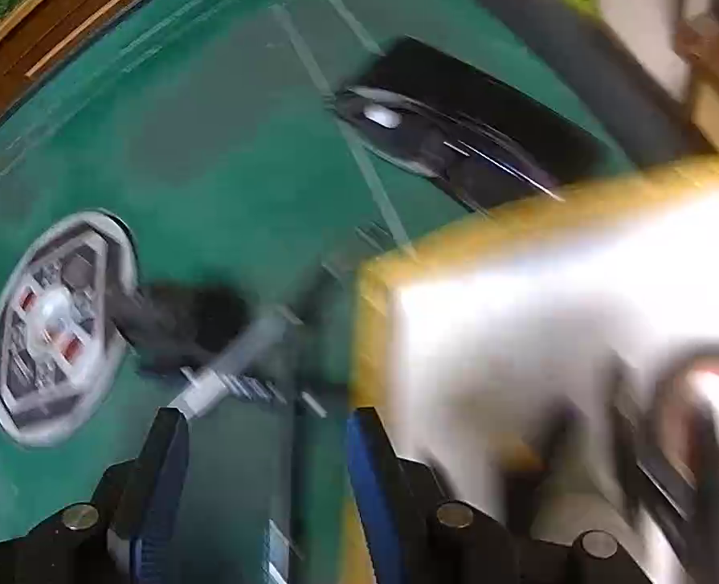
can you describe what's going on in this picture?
a two-fingered gripper is over a green surface with several items scattered on it. there's a round grey and white piece on the left, some dark objects toward the middle and top, and a white tray with a yellow rim on the right. much of the view is blurred.
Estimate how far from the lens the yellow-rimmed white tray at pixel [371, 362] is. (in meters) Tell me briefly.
Its depth is about 0.200 m.
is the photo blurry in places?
yes, several parts of it are blurred.
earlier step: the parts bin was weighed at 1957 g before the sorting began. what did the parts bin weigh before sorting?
1957 g
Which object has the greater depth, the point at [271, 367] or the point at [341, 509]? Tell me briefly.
The point at [271, 367] is deeper.
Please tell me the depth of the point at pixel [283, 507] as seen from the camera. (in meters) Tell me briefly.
Maybe 0.220 m.
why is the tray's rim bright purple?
it isn't, the rim is yellow
